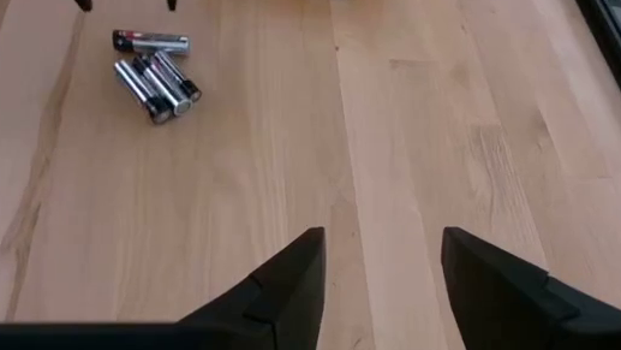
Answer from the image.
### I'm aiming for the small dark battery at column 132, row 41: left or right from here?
Left.

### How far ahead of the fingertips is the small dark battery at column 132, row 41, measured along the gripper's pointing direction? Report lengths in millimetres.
190 mm.

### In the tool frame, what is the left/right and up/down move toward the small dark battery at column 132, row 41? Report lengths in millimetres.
162 mm left, 48 mm up.

